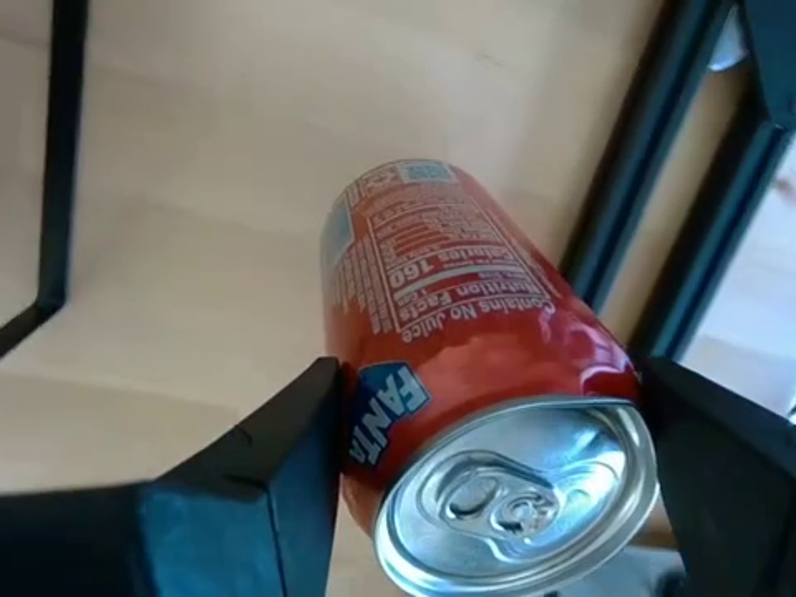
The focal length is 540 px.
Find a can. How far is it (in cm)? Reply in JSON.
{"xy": [501, 486], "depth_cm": 9.2}
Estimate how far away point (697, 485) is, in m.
0.083
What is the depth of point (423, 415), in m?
0.083
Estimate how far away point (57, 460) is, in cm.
25.7
